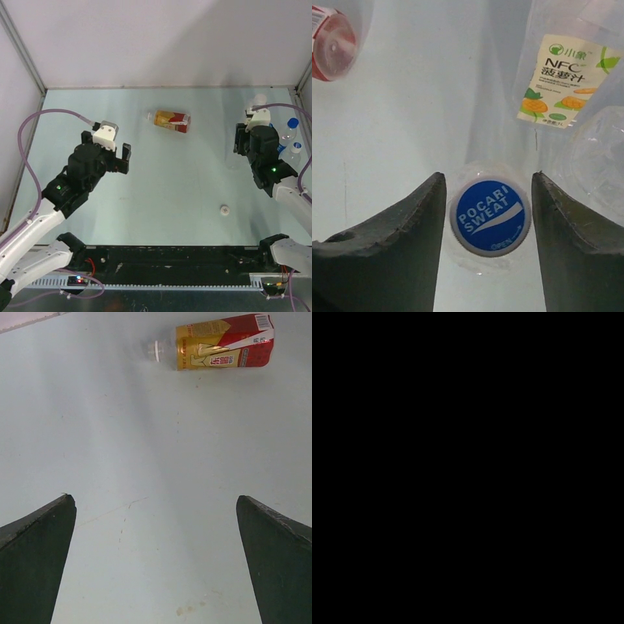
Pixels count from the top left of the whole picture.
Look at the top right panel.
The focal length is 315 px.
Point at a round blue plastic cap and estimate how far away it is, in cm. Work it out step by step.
Pixel: (490, 216)
Edges: (485, 179), (494, 256)
Apparent span = √((494 - 485)² + (256 - 179)²) = 78 px
Actual span ≈ 2.7 cm
Distance = focal length · actual span / apparent span = 315 · 2.7 / 78 = 10.9 cm
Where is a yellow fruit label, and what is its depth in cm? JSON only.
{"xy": [571, 54], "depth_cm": 20.3}
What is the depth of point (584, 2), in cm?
17.3
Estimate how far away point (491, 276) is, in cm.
30.0
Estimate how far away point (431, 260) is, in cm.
11.5
